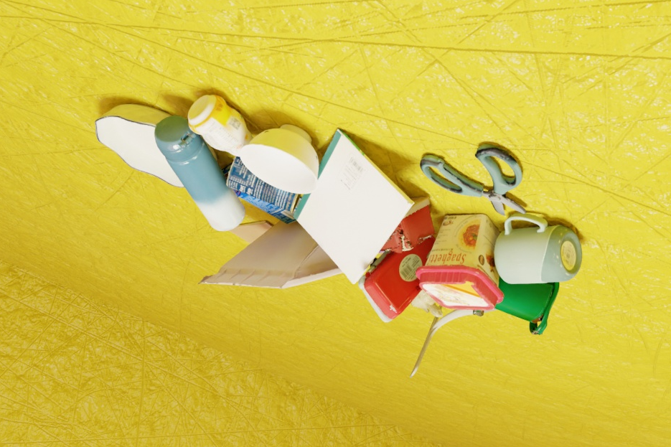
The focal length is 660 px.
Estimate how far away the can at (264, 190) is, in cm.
102.7
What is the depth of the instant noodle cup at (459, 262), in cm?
101.5
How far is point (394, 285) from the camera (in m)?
1.018
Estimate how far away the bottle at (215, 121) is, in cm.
94.2
